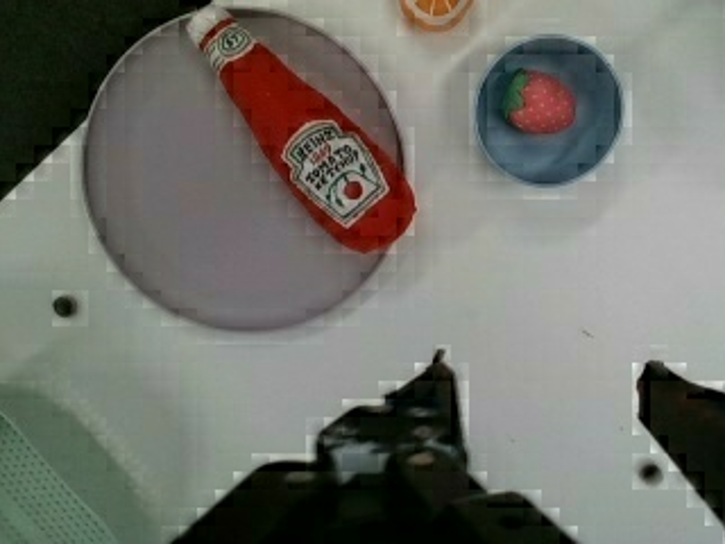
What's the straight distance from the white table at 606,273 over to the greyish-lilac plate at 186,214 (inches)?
Around 13.1 inches.
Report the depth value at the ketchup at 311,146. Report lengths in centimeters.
That's 49.5 centimeters.
